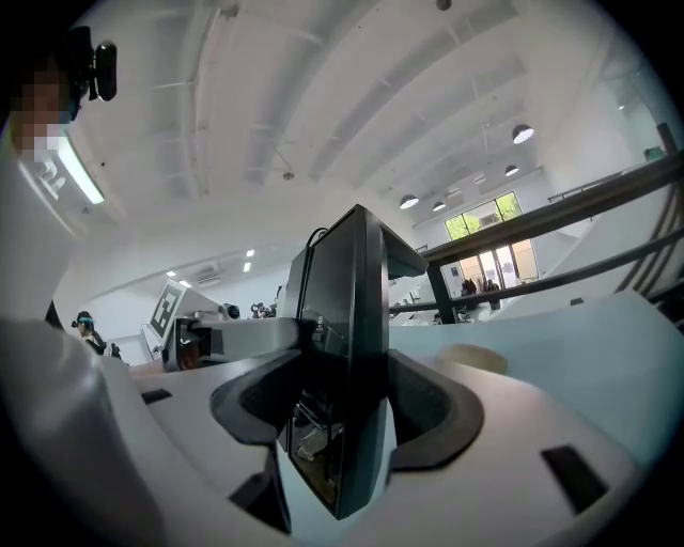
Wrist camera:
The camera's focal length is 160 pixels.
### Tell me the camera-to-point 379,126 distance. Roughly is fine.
2.7 m

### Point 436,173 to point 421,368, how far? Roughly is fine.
6.1 m

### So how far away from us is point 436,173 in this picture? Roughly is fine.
4.3 m

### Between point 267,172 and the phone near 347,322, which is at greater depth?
point 267,172

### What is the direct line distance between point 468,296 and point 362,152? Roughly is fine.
4.2 m

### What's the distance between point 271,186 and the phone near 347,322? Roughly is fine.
4.3 m

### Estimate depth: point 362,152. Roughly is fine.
3.4 m

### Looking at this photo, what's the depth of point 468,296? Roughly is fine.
0.5 m

